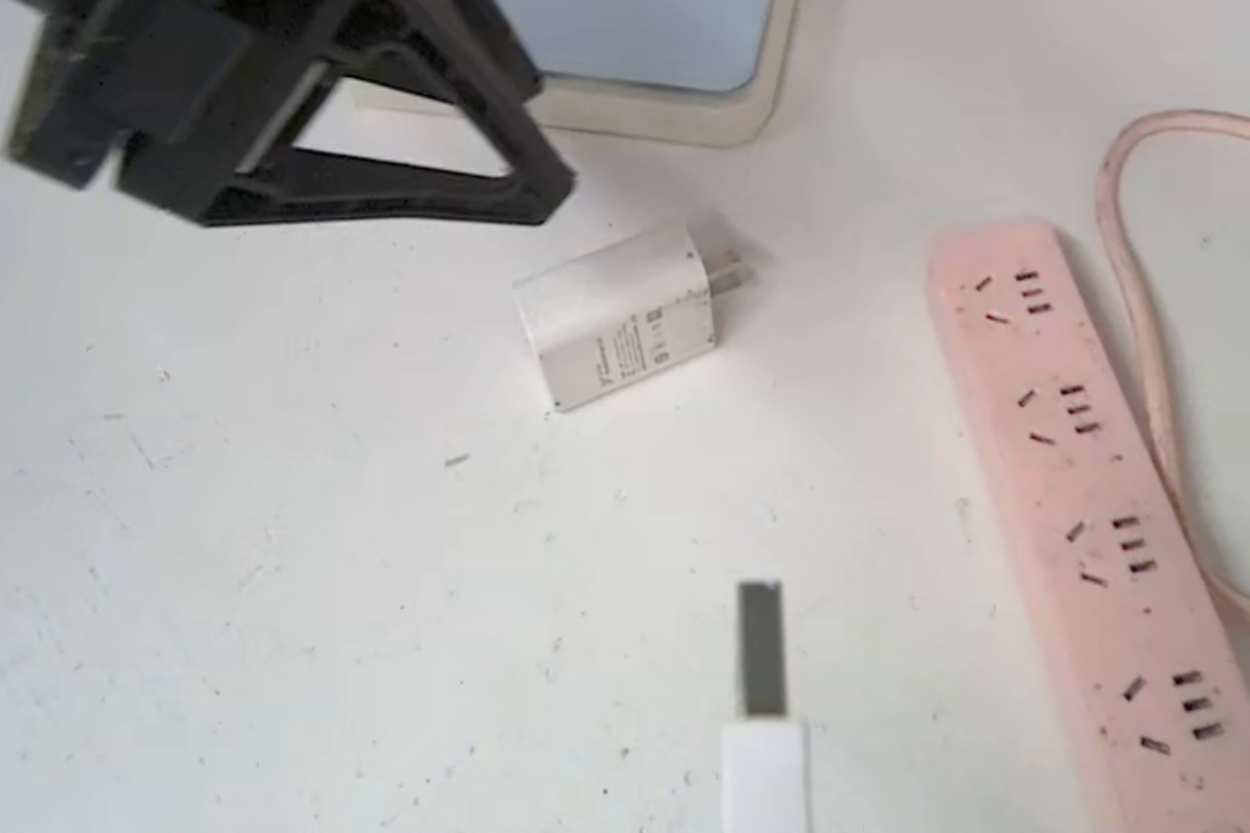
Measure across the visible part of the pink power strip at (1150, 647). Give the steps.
True size: about 4.7 cm
Edge pixels: (1061, 684), (1220, 620)
Apparent size = sqrt((1220 - 1061)^2 + (684 - 620)^2) = 171 px
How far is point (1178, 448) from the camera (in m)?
0.35
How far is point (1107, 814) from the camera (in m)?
0.28
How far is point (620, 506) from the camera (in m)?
0.35
